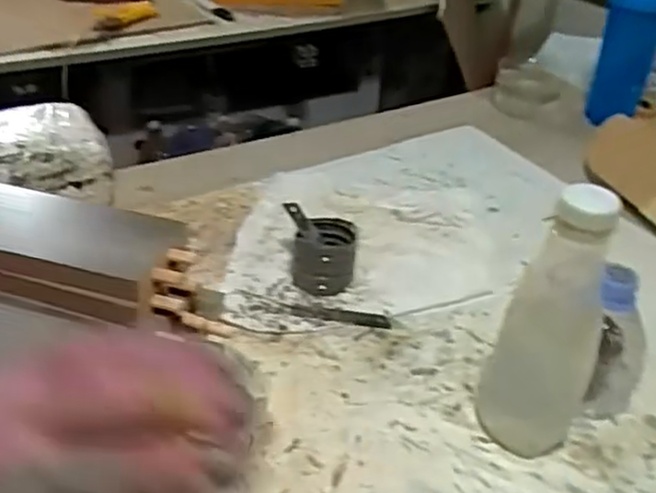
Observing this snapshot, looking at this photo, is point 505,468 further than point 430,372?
No

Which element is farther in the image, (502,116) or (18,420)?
(502,116)

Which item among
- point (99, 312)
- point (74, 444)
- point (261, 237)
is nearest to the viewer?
point (74, 444)

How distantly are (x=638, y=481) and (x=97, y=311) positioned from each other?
1.432 ft

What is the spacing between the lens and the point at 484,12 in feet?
5.535

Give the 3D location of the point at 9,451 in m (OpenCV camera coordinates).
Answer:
(-0.098, 0.063, 0.218)

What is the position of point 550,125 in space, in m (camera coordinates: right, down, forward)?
(0.350, -0.190, 1.125)

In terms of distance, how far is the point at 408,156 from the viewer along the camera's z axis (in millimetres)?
1005

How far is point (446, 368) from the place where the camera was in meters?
0.663

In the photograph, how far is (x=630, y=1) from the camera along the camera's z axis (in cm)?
96.9

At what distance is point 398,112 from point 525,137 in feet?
0.674

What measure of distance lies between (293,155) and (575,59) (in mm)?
629

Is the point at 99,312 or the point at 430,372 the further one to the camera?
the point at 430,372

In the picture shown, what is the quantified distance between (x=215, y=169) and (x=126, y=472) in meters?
0.799

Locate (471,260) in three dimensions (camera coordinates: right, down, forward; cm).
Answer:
(15.7, 1.5, 78.2)

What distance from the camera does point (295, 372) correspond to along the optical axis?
0.654 m

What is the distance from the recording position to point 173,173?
3.219 ft

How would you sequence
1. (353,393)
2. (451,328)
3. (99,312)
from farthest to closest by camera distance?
1. (451,328)
2. (353,393)
3. (99,312)

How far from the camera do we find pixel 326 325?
2.303 ft

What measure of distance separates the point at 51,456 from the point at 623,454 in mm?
504

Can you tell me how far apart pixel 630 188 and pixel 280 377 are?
0.505 meters

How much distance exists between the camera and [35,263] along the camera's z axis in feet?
1.361

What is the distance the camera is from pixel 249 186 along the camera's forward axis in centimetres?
92.6
